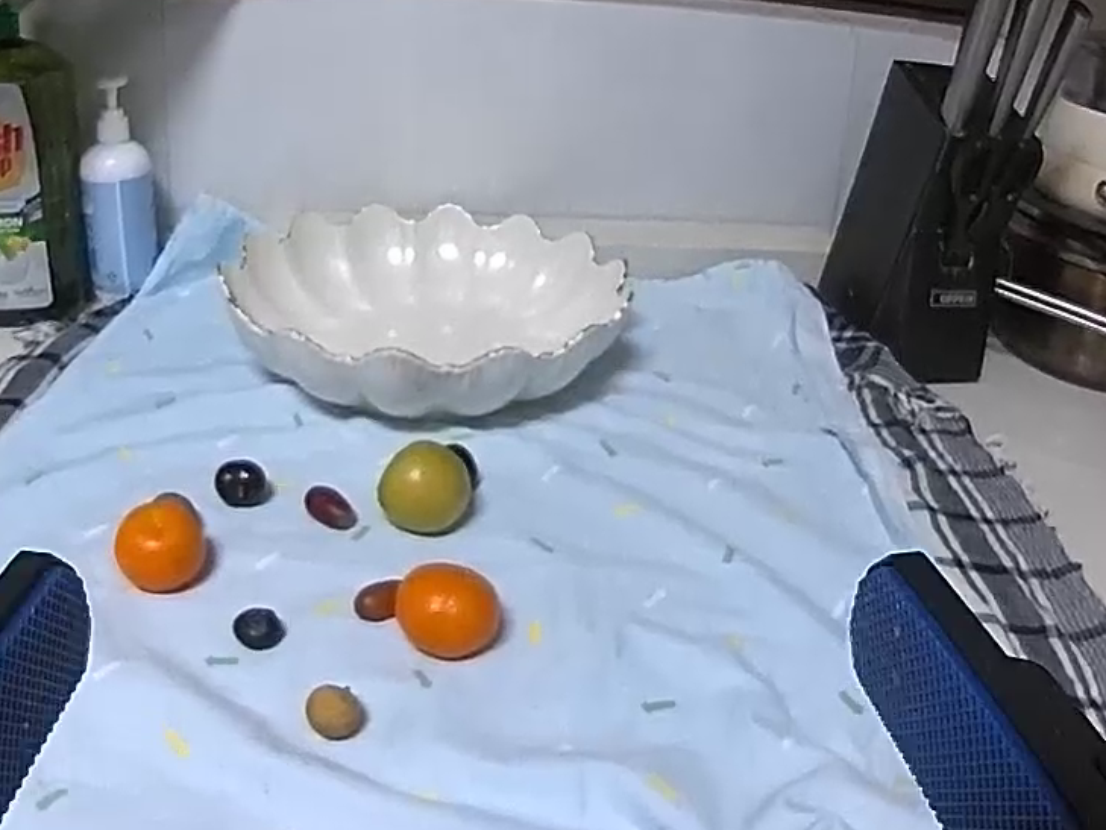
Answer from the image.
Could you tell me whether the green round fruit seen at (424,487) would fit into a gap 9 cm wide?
Yes

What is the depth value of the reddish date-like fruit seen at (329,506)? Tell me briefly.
48.0 cm from the camera.

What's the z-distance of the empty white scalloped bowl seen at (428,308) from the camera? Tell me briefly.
73.1 cm from the camera.

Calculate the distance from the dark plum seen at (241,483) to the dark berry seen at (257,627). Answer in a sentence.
The distance is about 11.0 cm.

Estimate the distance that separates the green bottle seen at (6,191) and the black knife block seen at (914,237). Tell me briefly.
Around 67.6 cm, point to point.

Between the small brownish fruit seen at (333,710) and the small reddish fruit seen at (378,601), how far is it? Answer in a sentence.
That's roughly 7.4 cm.

